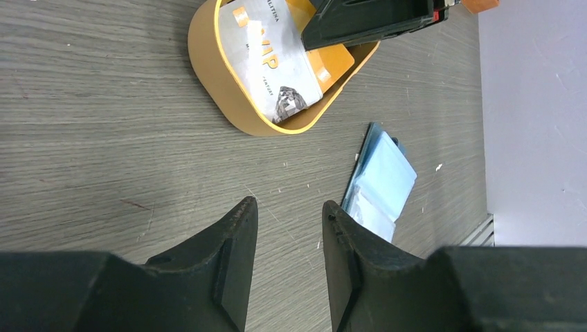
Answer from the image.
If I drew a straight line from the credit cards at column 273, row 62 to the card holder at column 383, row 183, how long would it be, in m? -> 0.189
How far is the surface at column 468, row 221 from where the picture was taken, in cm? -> 59.4
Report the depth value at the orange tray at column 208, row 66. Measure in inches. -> 6.8
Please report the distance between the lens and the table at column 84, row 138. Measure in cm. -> 15.4
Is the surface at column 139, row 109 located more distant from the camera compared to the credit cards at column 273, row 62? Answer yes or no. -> no
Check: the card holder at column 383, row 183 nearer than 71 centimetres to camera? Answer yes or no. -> yes
